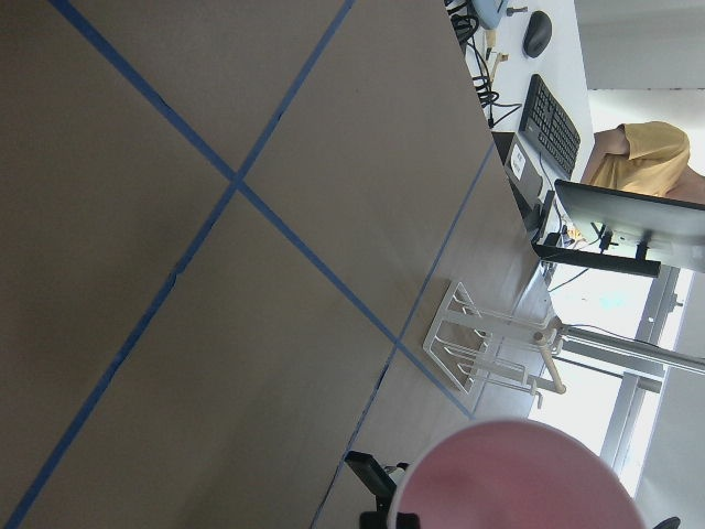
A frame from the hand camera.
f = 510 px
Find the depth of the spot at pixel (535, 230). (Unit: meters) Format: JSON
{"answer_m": 1.34}
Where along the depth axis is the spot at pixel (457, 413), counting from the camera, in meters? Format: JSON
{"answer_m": 1.01}
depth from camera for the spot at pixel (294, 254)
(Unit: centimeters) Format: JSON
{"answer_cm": 56}
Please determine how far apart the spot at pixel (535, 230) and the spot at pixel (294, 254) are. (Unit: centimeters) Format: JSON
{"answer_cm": 96}
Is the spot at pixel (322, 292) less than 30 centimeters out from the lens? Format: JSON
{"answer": false}
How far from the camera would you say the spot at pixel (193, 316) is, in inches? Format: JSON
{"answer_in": 18}
